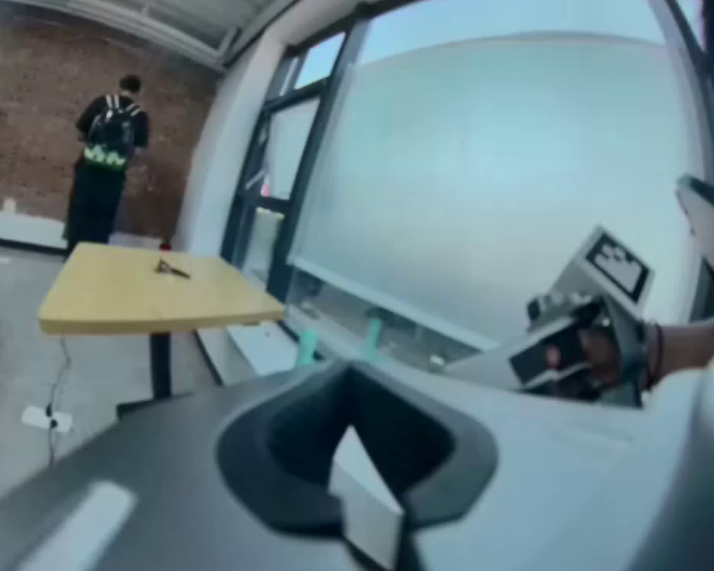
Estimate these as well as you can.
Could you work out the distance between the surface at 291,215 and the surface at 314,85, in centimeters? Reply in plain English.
Measured point to point, the surface at 291,215 and the surface at 314,85 are 94.4 cm apart.
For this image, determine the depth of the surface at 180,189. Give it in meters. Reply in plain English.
The depth of the surface at 180,189 is 2.239 m.
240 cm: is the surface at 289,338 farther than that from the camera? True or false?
false
